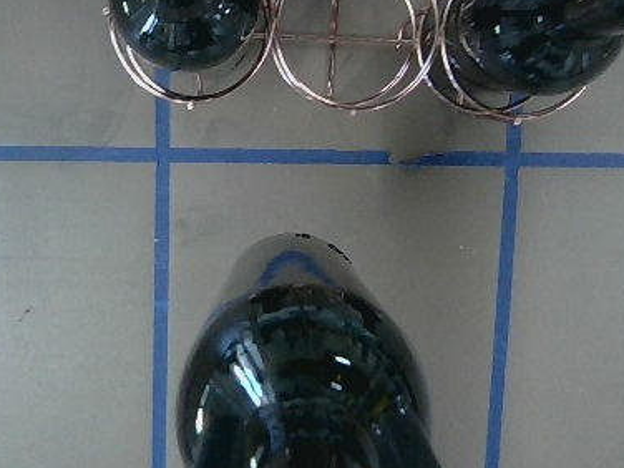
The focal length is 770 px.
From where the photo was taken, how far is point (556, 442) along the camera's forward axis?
1.904 feet

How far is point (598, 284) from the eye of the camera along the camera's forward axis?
0.559m

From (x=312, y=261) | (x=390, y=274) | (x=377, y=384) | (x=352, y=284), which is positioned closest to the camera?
(x=377, y=384)

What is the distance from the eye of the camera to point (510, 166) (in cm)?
53.7

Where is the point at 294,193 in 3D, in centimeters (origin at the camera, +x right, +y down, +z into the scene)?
(-1.2, -2.8, 52.8)

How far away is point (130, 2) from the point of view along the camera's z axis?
0.330 meters

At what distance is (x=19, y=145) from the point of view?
505mm

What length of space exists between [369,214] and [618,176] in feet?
0.571

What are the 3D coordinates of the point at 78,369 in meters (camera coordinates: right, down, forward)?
(-0.164, 0.095, 0.540)

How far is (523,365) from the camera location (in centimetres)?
56.7

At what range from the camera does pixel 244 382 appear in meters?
0.195

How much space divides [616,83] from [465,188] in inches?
4.87

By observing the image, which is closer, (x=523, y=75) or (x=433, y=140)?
(x=523, y=75)

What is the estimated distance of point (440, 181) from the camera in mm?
535

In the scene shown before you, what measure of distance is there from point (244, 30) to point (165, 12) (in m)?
0.040

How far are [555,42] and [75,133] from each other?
1.036 feet

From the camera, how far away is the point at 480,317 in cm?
55.7

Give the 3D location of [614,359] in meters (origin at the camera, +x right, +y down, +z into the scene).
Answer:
(0.215, 0.088, 0.571)

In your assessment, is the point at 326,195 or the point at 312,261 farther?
the point at 326,195

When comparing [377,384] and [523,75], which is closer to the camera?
[377,384]

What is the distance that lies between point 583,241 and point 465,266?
84 mm

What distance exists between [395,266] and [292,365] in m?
0.356

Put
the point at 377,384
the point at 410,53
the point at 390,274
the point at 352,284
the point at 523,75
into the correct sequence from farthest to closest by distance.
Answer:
the point at 390,274 > the point at 410,53 > the point at 523,75 > the point at 352,284 > the point at 377,384
